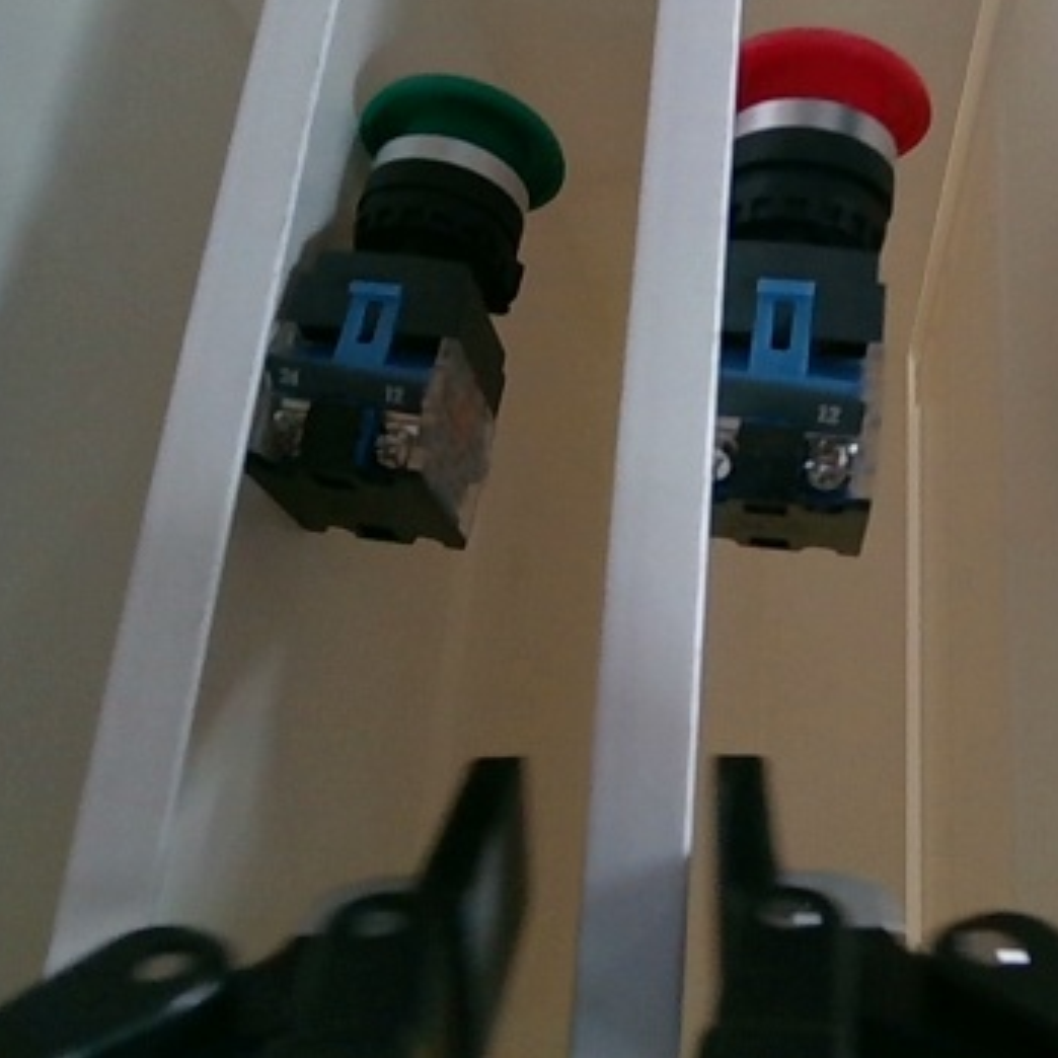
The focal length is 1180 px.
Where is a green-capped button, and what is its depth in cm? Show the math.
Position in the image: (454, 107)
Edge pixels: (376, 100), (563, 164)
Size in pixels = sqrt((563 - 376)**2 + (164 - 100)**2) = 198 px
Real size ~ 3.4 cm
Distance from the camera = focal length * real size / size in pixels = 1180 * 3.4 / 198 = 20.3 cm
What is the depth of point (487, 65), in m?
0.27
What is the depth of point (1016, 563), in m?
0.21
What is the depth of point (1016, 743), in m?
0.21
